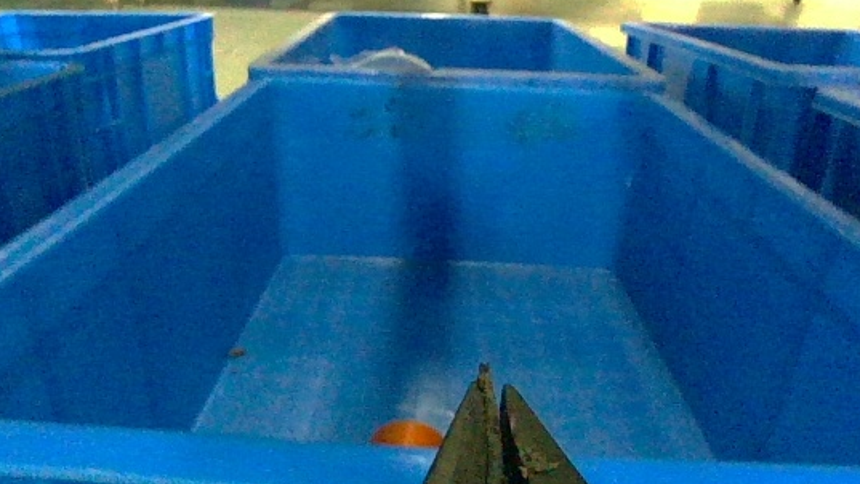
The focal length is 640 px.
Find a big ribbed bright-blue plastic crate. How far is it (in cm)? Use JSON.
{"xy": [529, 50], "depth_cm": 92.4}
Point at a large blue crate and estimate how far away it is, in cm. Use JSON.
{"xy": [750, 77], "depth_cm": 59.6}
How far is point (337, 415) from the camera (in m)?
0.396
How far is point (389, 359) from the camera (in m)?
0.447
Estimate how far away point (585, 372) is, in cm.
43.9
